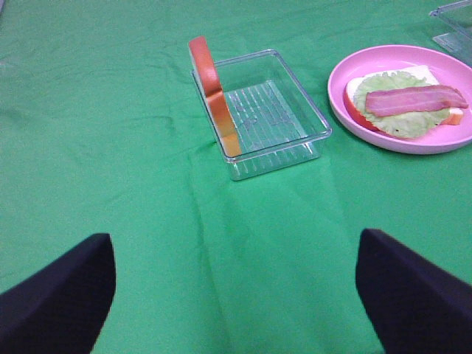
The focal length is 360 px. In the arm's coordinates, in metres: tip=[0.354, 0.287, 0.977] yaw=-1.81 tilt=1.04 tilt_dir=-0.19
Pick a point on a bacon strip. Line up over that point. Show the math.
Bacon strip: pixel (433, 97)
Spot straight below the gripper: below the picture
Offset right in the picture ~ 0.245 m
Offset up in the picture ~ 0.308 m
Picture right, in the arm's axes = (cos(yaw), sin(yaw)) = (cos(-1.81), sin(-1.81)) = (-0.237, -0.972)
Picture up, in the arm's axes = (-sin(yaw), cos(yaw)) = (0.972, -0.237)
Move = offset right * picture right + offset up * picture up = 0.245 * (-0.237, -0.972) + 0.308 * (0.972, -0.237) = (0.241, -0.311) m
Goal = tip + move = (0.354, 0.287) + (0.241, -0.311) = (0.595, -0.024) m
Distance to move = sqrt(0.241**2 + (-0.311)**2) = 0.393 m
Lined up before moving (within 0.02 m)? 0.393 >= 0.02, so no
